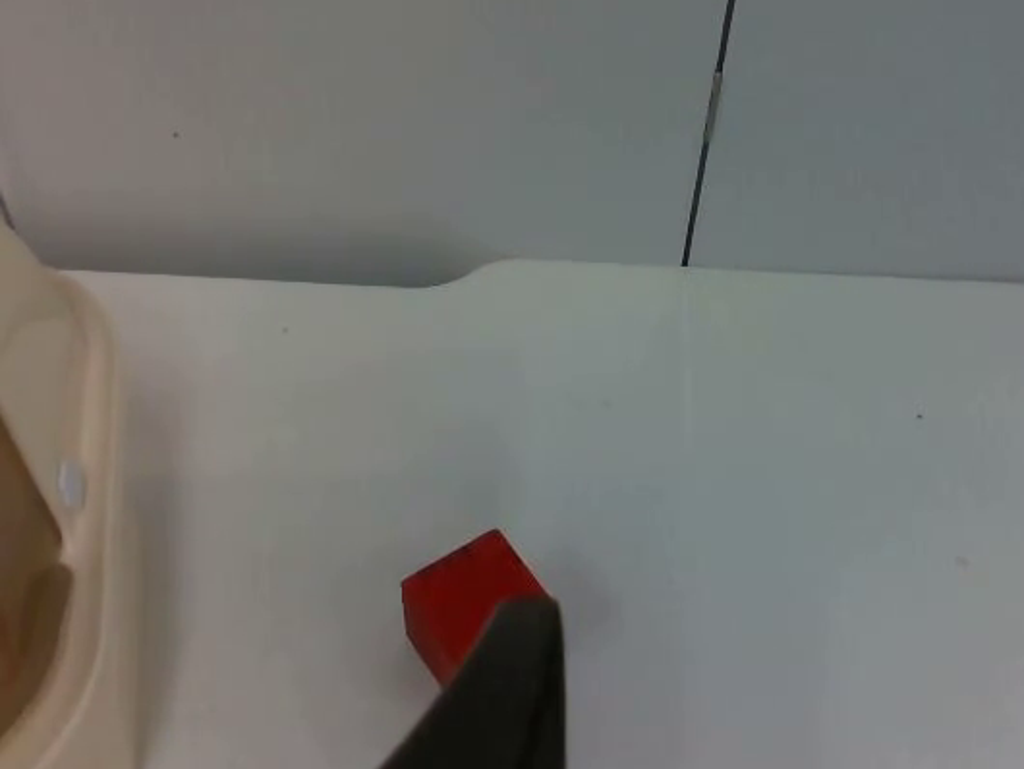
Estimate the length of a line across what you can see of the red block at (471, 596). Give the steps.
Real size ~ 6.4 cm
Edge pixels: (412, 642), (521, 559)
Size in pixels = sqrt((521 - 412)**2 + (642 - 559)**2) = 137 px
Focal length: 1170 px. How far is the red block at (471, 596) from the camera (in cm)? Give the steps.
Depth = focal length * real size / size in pixels = 1170 * 6.4 / 137 = 54.7 cm
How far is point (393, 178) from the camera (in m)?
0.676
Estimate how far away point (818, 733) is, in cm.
53.3
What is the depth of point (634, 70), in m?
0.621
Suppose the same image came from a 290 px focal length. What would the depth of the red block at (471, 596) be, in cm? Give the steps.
Depth = focal length * real size / size in pixels = 290 * 6.4 / 137 = 13.5 cm
